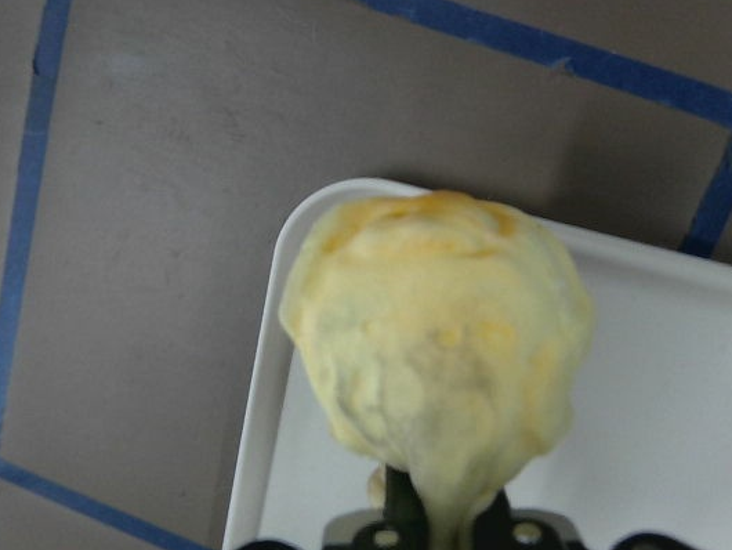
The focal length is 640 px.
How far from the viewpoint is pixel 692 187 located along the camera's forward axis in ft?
0.652

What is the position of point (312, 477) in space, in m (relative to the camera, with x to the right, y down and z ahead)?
(-0.021, 0.079, 0.254)

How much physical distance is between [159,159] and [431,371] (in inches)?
6.10

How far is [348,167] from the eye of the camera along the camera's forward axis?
0.222 meters

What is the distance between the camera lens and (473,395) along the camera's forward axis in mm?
124

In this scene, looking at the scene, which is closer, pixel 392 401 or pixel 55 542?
pixel 392 401

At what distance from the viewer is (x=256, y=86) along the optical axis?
222 millimetres

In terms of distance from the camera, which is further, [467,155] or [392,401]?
[467,155]

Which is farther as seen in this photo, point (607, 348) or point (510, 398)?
point (607, 348)

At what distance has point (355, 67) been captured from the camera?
21.3 cm

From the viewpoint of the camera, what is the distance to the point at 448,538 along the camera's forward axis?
12.3 centimetres

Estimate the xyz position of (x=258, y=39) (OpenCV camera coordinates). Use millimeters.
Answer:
(-36, -80, 218)

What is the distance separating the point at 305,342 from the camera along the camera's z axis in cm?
14.3

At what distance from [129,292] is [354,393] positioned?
0.151 m

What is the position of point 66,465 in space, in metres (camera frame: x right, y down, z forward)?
(-0.128, 0.081, 0.283)

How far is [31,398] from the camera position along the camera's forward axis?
278 millimetres

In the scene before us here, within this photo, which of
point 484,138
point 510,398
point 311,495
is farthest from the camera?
point 311,495

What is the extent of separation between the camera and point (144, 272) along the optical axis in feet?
0.822

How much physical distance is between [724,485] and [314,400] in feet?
0.484

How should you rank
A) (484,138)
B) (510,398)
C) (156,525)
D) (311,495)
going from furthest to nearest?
(156,525) > (311,495) > (484,138) > (510,398)

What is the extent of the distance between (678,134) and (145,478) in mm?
243

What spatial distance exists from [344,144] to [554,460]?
135mm

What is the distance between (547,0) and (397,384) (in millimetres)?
136
